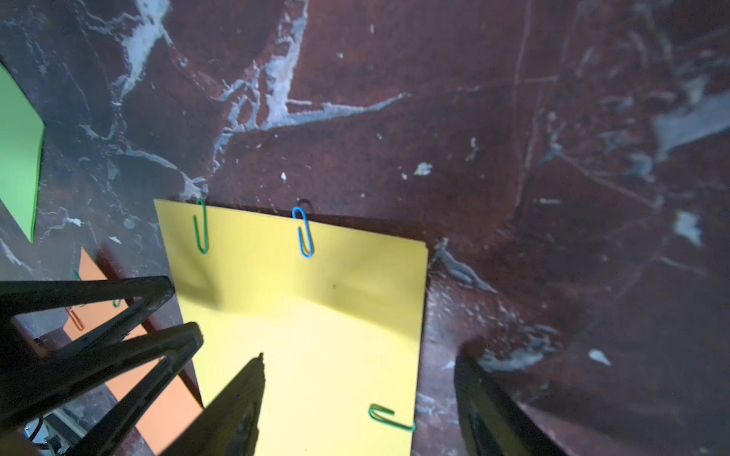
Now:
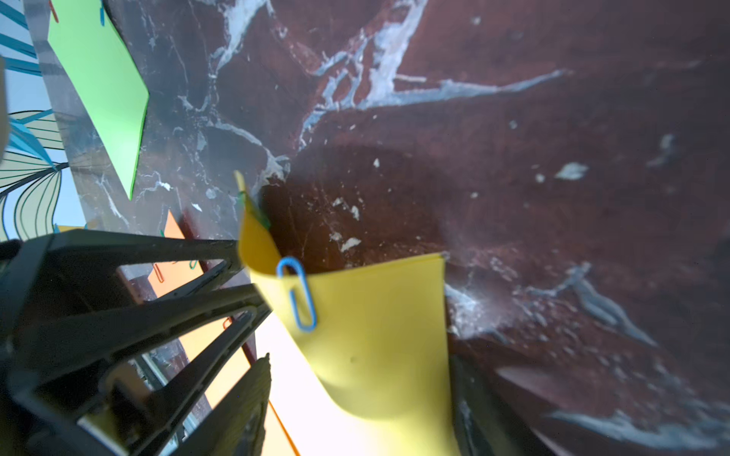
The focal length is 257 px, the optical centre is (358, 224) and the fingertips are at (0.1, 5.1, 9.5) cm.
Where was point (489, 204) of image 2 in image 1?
[374, 201]
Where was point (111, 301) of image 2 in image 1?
[7, 354]
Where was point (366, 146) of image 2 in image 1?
[273, 162]
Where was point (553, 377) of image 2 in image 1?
[441, 335]
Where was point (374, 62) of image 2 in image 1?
[268, 89]
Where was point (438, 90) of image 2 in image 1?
[322, 111]
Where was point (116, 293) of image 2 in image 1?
[10, 345]
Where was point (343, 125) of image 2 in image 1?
[250, 145]
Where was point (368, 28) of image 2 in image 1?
[259, 60]
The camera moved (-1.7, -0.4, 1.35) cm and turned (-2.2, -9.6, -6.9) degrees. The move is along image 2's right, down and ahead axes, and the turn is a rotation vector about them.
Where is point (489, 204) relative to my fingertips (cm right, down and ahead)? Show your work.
In image 1: (374, 201)
Lens distortion: small
With the camera's turn undone = (374, 201) rotated by (2.2, 9.6, 6.9) degrees = (422, 195)
Disparity in x = 422 − 489 = -67 px
Pixels from centre = 422 − 358 = 64 px
Depth = (focal length × move right − pixels from centre × move ahead) / disparity = (257 × (-1.7) − 64 × 1.35) / (-67) = (-436.9 − 86.4) / (-67) = -523.3 / (-67) = 7.8 cm
Right of the camera = (x − centre x) × depth / focal length = (489 − 358) × 7.8 / 257 = 4.0 cm
Down from the camera = (y − centre y) × depth / focal length = (204 − 224) × 7.8 / 257 = -0.6 cm
From the fingertips = (right, down, depth) − fingertips = (4.0, -0.6, 7.8) − (0.1, 5.1, 9.5) = (3.9, -5.7, -1.7) cm
If I closed now, would that point be between the fingertips? no
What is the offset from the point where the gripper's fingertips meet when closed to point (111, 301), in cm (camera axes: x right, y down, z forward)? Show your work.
In image 1: (7, 354)
Lens distortion: small, but non-square pixels can throw off triangulation
Depth by eye ≈ 12.4 cm
Right of the camera ≈ -12.0 cm
Down from the camera ≈ 3.5 cm
From the fingertips = (right, down, depth) − fingertips = (-12.0, 3.5, 12.4) − (0.1, 5.1, 9.5) = (-12.1, -1.6, 2.9) cm
If I closed now, would that point be between the fingertips? no
